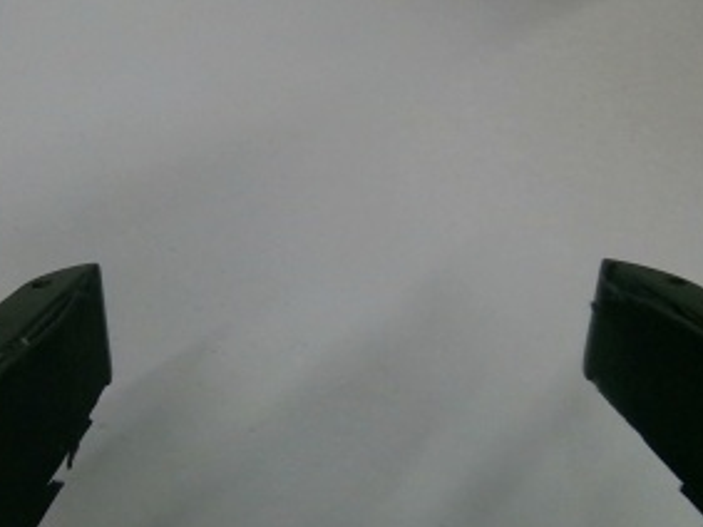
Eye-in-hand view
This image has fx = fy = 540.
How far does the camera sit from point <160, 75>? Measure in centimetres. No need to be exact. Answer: 17 centimetres
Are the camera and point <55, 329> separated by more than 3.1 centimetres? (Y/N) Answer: Y
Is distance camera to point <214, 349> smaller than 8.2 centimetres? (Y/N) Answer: N
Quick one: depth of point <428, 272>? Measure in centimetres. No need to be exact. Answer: 15 centimetres
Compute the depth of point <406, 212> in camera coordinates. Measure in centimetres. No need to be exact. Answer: 15 centimetres
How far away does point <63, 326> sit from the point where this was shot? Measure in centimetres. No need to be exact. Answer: 7 centimetres
